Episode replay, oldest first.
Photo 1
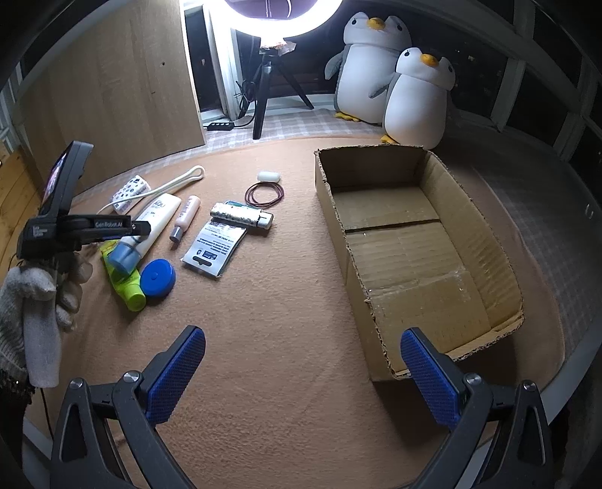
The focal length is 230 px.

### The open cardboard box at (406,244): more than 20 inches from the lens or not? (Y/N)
N

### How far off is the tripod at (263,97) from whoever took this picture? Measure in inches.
14.4

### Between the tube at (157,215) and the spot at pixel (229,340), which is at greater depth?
tube at (157,215)

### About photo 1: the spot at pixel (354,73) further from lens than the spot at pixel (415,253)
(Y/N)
Y

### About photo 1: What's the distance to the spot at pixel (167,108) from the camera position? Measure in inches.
13.1

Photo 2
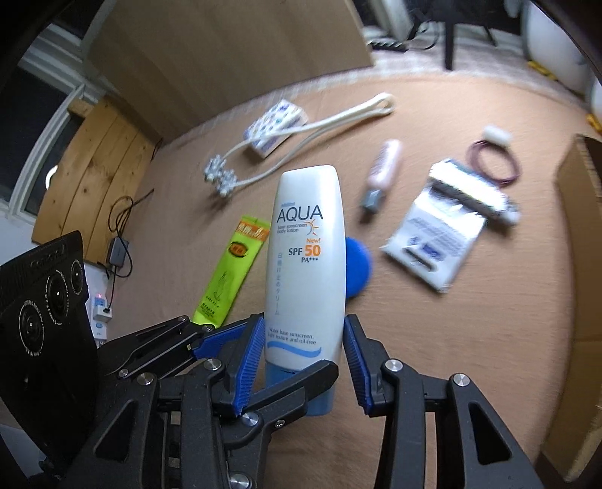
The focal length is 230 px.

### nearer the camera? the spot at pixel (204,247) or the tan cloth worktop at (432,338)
tan cloth worktop at (432,338)

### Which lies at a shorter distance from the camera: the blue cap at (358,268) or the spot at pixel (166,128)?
blue cap at (358,268)

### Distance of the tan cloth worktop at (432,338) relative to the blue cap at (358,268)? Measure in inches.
3.1

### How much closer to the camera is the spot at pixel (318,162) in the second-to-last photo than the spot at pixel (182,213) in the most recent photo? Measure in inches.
3.6

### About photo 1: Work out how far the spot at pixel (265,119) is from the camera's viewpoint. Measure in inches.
18.2

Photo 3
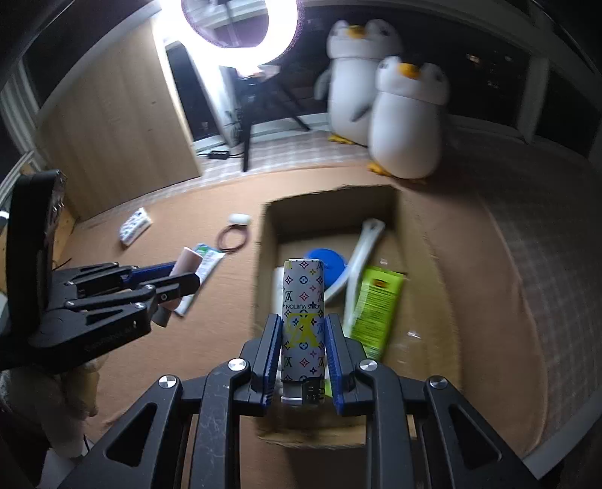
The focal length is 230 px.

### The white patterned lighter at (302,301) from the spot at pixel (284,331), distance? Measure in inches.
0.7

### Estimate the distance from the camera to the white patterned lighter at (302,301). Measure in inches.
4.7

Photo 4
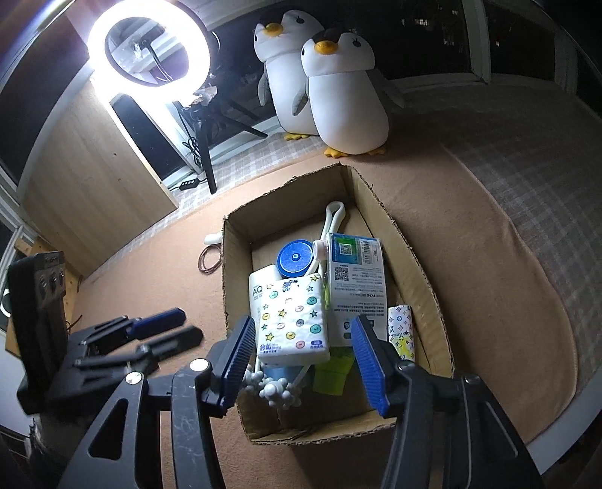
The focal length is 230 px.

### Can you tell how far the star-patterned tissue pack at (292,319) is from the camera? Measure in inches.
6.9

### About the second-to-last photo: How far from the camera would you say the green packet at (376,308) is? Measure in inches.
8.9

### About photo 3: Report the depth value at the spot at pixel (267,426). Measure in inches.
6.4

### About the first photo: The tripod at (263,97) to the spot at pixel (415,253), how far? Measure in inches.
15.3

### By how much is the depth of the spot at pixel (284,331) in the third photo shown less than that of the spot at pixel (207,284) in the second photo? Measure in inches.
5.9

